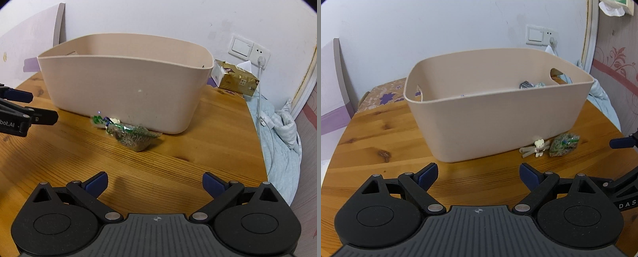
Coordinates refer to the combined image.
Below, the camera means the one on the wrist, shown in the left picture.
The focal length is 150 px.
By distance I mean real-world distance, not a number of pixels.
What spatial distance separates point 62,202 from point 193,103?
177mm

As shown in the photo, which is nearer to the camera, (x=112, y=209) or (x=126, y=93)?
(x=112, y=209)

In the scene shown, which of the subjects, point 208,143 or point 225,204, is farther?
point 208,143

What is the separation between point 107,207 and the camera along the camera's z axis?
63 mm

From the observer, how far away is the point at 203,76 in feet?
0.498

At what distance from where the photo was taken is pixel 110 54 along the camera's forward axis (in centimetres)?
31.9

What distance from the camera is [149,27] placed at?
1.509 ft

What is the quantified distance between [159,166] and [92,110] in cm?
13.4

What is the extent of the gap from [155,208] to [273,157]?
1.162 ft

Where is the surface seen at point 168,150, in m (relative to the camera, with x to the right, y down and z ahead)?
(0.016, 0.017, 0.216)

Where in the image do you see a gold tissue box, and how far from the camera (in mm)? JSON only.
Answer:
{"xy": [236, 79], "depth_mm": 359}

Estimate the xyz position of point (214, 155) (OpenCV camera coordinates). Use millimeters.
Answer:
(89, 25, 220)

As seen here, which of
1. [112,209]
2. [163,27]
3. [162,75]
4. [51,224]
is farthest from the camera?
[163,27]

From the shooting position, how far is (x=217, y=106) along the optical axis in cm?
32.0

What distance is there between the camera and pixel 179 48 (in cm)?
28.4

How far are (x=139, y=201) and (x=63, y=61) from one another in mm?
206

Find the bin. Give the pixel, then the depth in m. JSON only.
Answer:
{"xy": [126, 89], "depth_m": 0.168}

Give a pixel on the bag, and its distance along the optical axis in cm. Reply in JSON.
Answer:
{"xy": [134, 135], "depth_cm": 18.3}

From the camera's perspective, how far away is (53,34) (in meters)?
0.441

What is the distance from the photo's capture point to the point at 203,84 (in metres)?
0.166

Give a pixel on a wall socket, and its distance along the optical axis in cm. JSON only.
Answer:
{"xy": [259, 53], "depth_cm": 40.1}
